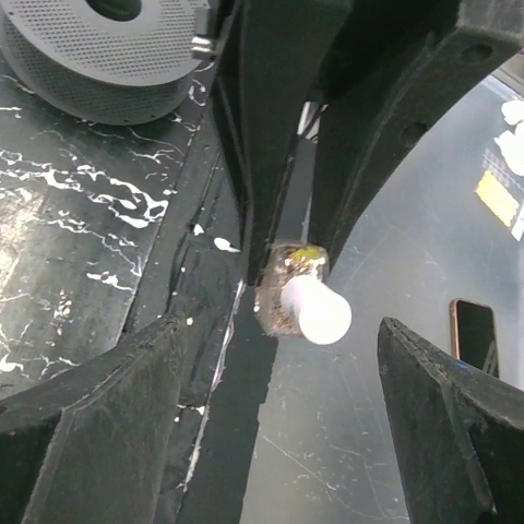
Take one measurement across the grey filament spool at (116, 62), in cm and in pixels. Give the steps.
True size: about 17.7 cm
Endpoints: (9, 62), (199, 62)
Apparent size = 199 - 9 = 190 px
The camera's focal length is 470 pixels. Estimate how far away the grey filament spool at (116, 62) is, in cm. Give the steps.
Depth = focal length * true size / apparent size = 470 * 17.7 / 190 = 43.8 cm
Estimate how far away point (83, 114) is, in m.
0.46
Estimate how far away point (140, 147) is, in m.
0.48
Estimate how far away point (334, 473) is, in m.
0.47
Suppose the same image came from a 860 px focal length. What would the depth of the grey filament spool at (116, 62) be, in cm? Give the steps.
Depth = focal length * true size / apparent size = 860 * 17.7 / 190 = 80.1 cm
